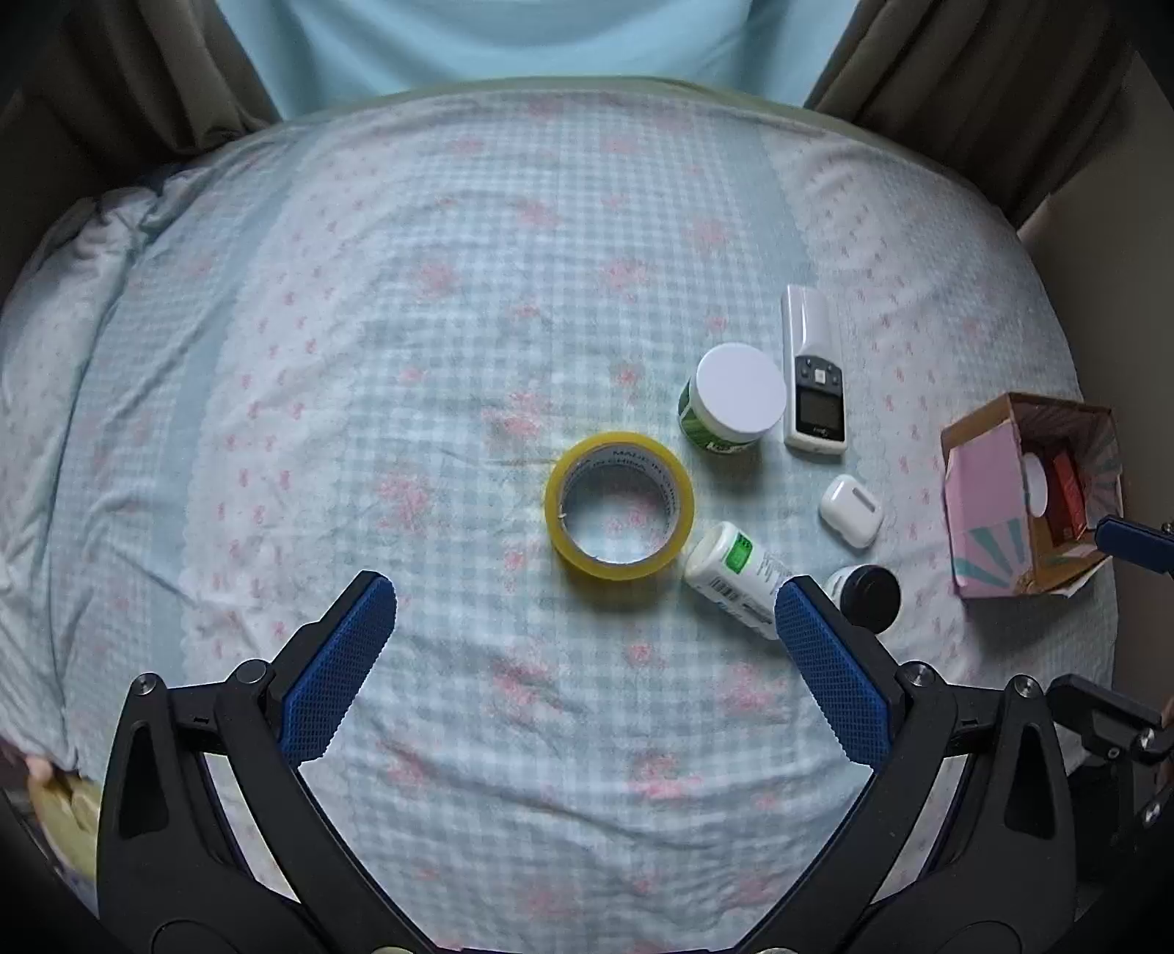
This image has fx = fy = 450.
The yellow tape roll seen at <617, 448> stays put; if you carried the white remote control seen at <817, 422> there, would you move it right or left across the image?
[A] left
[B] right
A
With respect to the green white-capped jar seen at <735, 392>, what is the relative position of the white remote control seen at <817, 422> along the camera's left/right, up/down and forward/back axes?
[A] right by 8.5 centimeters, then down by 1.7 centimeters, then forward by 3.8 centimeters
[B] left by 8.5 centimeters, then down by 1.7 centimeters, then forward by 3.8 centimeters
A
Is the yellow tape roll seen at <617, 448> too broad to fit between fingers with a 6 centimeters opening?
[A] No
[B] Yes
B
